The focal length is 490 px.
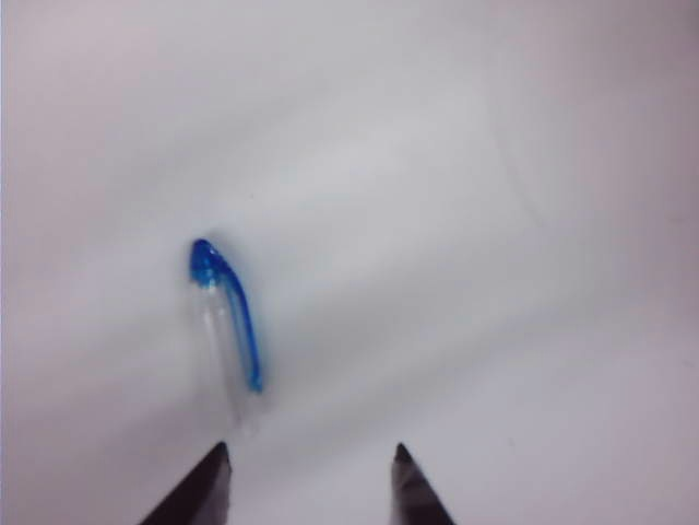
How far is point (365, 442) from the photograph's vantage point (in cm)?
18.3

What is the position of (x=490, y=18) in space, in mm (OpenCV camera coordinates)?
(40, -74, 151)

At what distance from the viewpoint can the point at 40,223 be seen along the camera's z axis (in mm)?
145

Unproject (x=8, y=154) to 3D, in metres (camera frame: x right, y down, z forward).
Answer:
(-0.098, -0.030, 0.138)

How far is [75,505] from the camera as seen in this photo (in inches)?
6.71

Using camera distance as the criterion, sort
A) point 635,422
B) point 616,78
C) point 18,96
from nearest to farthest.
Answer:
point 18,96, point 616,78, point 635,422

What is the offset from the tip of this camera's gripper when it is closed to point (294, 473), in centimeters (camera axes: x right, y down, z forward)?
(-1.4, 3.8, 8.6)

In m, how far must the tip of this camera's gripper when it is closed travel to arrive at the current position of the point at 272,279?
0.08

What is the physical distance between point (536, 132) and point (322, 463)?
138mm

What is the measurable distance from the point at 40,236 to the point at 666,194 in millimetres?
206

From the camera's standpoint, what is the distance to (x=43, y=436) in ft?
0.53

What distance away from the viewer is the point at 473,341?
180 mm

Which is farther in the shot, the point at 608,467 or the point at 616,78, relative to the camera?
the point at 608,467

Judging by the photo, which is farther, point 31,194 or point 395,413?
point 395,413

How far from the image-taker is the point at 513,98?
0.16 metres

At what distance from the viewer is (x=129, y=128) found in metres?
0.14

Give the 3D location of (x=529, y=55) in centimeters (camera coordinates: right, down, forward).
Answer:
(5.3, -6.5, 15.6)

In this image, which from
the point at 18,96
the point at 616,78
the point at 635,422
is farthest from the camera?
the point at 635,422

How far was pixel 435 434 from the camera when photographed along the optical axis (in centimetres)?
18.8

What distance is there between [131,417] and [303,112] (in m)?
0.11

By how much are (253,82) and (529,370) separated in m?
0.14

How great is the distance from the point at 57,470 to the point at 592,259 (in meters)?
0.20

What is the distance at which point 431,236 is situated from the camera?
0.17m

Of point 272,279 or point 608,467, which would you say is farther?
point 608,467

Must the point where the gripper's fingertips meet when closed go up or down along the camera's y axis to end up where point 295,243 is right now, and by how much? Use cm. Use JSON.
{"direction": "up", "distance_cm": 4.5}

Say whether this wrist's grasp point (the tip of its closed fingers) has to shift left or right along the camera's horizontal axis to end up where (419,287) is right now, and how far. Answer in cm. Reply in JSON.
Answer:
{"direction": "right", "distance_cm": 3.0}

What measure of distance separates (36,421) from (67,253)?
5.8 centimetres
